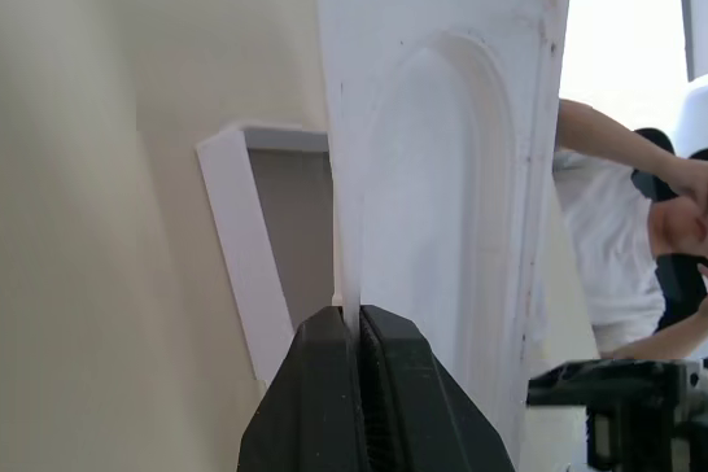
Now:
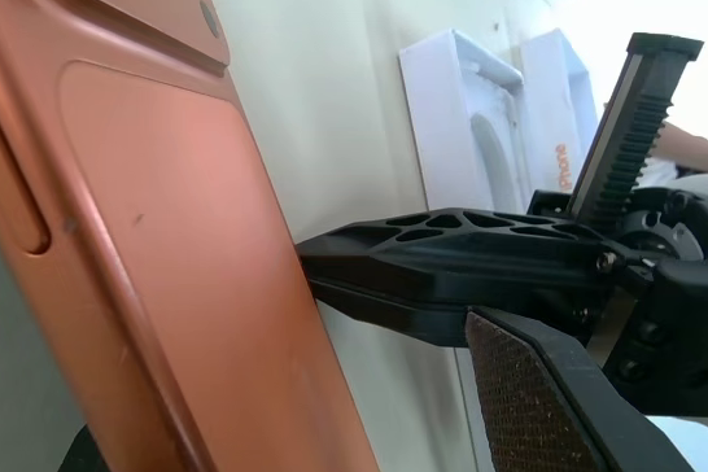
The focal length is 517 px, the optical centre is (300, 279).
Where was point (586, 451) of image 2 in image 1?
on the gripper
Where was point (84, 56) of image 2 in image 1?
out of view
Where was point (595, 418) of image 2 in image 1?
on the gripper
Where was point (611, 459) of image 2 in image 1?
on the gripper
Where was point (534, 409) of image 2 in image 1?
on the gripper
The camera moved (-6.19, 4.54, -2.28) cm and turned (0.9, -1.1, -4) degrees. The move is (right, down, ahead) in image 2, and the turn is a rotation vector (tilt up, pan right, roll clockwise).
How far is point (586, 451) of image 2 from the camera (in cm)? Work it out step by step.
Match in image 1: it moves with the camera, so can't triangulate
Depth by eye ≈ 5.9 cm
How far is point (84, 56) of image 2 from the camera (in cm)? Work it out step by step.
Match in image 1: out of view, so can't triangulate
Depth by eye ≈ 6.0 cm
